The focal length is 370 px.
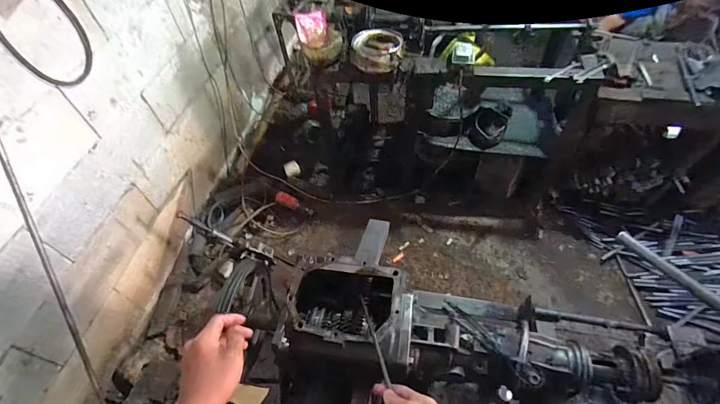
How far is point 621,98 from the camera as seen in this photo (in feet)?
4.09

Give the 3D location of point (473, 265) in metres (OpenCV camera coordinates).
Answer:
(0.485, 0.269, 1.560)

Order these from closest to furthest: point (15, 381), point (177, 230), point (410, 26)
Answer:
point (15, 381)
point (410, 26)
point (177, 230)

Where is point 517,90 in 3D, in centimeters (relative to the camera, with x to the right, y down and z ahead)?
(75.0, -52.8, 173.8)

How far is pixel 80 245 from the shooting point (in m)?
1.17

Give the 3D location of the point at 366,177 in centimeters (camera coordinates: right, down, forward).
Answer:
(3.4, -12.0, 180.4)

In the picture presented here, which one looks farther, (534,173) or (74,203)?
(534,173)

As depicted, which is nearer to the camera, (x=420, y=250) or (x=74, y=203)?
(x=74, y=203)

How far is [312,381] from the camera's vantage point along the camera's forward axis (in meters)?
0.68

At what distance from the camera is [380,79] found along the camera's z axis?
5.522 feet

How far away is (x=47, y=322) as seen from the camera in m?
1.09

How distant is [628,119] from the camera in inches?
57.50

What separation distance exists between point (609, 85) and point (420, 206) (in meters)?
0.87

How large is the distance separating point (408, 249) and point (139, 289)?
3.600ft

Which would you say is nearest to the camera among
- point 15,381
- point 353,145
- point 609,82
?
point 15,381

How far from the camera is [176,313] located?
153.7 cm

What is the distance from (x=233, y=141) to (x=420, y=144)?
3.270 feet

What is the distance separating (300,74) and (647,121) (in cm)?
187.4

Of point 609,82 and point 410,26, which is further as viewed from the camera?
point 410,26

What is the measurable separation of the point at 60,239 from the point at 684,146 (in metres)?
2.33

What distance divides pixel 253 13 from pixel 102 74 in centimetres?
109.4

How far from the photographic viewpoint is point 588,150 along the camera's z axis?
1.47 meters

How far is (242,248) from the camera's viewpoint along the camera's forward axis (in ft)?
4.83
